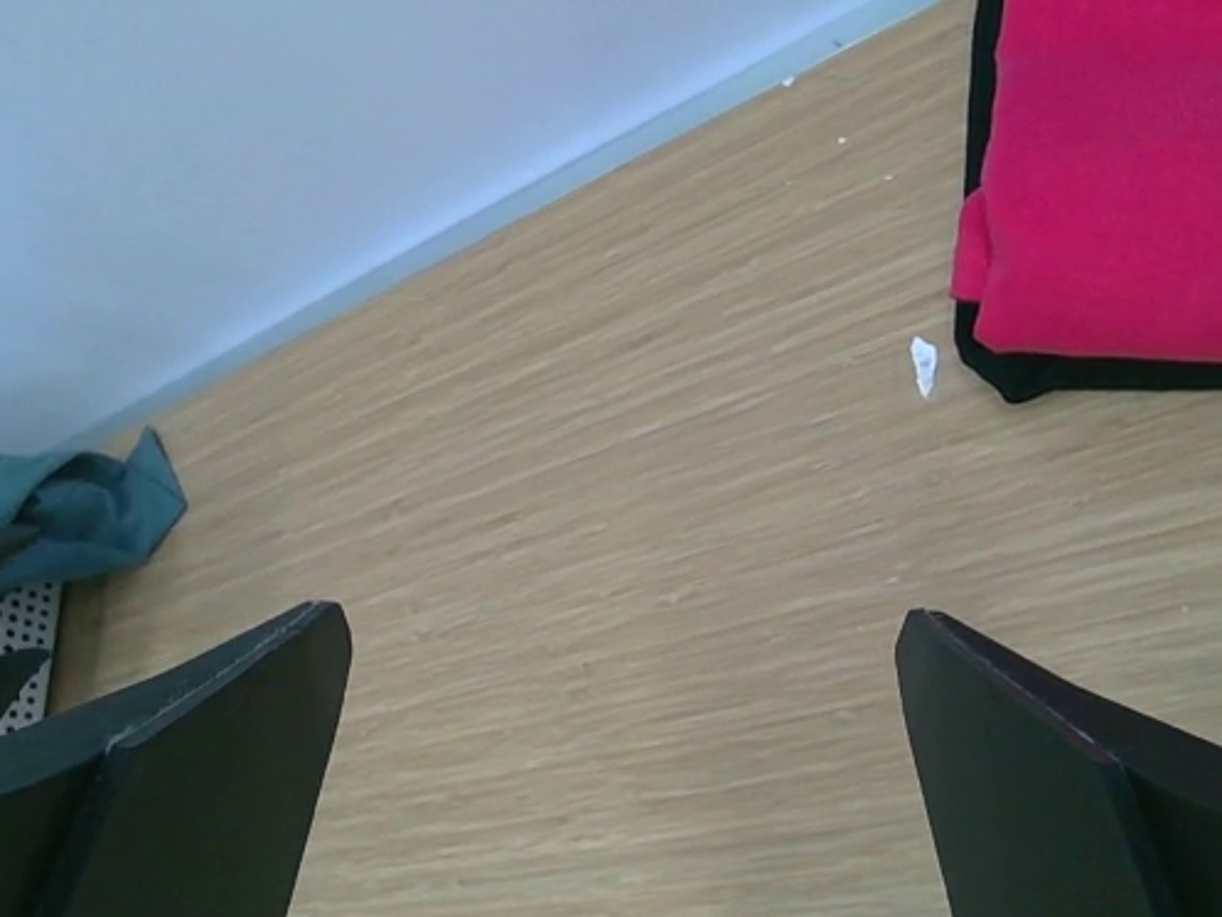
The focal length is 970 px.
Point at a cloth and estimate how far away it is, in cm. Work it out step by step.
Pixel: (102, 510)
Edges: (54, 452), (73, 579)
Size in pixels = sqrt((73 - 54)**2 + (579 - 452)**2) = 128 px
True size ~ 8.9 cm
Distance from the camera = focal length * true size / size in pixels = 970 * 8.9 / 128 = 67.4 cm
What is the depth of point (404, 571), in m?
0.543
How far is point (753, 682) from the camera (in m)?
0.408
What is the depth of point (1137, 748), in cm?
9.1
